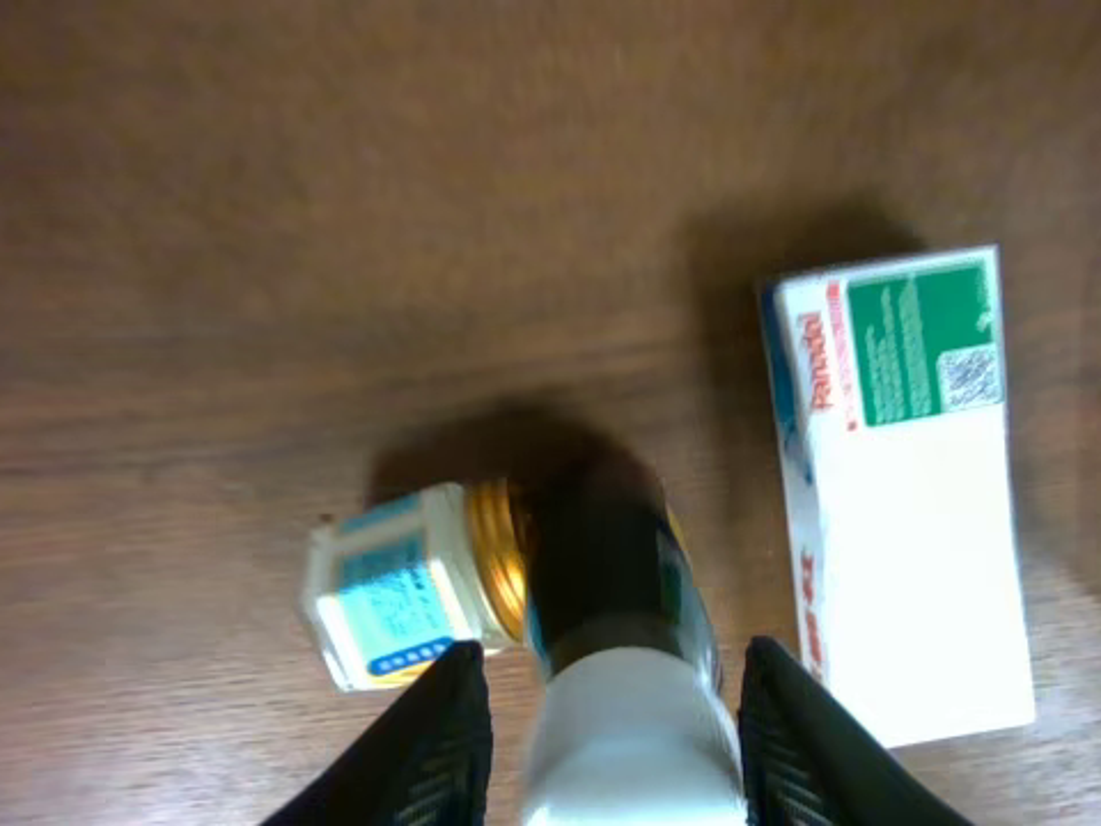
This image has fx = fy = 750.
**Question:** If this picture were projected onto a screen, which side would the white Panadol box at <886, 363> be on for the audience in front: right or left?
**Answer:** right

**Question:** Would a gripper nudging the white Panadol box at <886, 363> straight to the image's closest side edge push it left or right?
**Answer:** right

